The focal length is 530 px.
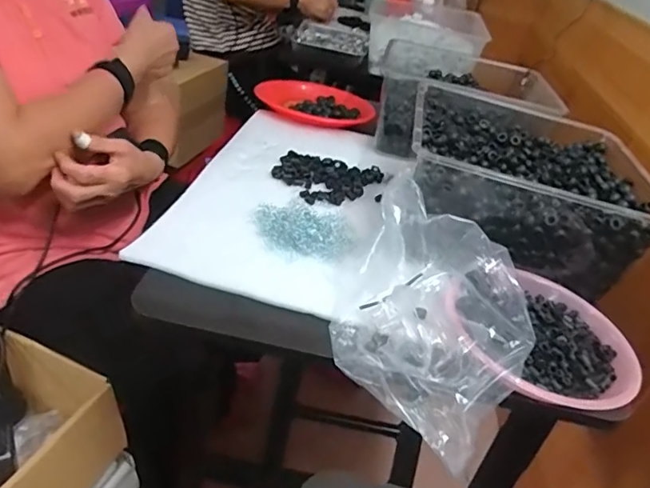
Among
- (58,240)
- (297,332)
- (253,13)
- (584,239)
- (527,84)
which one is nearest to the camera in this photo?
(297,332)

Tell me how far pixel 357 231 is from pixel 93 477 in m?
0.429

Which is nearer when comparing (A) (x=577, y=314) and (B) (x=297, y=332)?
(B) (x=297, y=332)

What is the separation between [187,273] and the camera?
1.827 ft

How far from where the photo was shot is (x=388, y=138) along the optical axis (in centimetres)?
87.6

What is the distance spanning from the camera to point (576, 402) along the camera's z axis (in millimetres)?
465

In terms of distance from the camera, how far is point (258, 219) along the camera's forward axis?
65.4 cm

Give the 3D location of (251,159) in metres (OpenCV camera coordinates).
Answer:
(-0.111, -0.127, 0.804)

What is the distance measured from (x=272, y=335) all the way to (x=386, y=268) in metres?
0.139

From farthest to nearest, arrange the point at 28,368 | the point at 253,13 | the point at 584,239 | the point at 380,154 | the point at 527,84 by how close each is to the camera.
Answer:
the point at 253,13
the point at 527,84
the point at 380,154
the point at 28,368
the point at 584,239

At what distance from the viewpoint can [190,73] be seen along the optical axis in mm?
1317

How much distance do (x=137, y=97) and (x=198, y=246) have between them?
39.6 centimetres

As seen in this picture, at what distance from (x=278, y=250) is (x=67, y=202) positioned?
296 millimetres

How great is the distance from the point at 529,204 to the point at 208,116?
89.6 centimetres

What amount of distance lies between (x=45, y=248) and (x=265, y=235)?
14.17 inches

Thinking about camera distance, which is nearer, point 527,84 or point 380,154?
point 380,154

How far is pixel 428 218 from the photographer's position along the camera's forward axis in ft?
1.871

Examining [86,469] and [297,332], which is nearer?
[297,332]

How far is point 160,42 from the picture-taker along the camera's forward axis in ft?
2.578

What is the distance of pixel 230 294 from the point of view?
21.66 inches

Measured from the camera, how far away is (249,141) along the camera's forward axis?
0.852 m

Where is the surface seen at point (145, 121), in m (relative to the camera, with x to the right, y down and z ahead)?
(-0.310, -0.211, 0.917)

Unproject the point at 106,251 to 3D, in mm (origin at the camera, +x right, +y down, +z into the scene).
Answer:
(-338, 12, 823)
